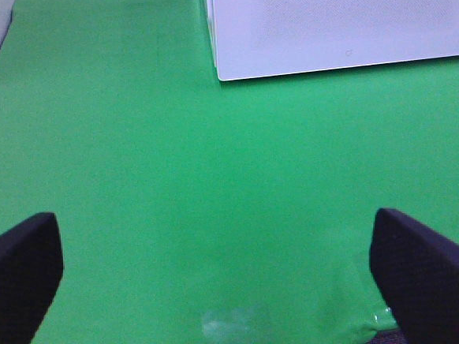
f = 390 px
Q1. Relative to the hand, does the spot at column 337, row 13 fall on the left or right?
A1. Right.

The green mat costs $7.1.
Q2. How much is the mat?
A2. The mat costs $7.1.

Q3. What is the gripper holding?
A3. Nothing

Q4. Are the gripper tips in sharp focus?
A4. No, the dark gripper tips at the sides look blurry.

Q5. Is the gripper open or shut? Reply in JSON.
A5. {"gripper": "open"}

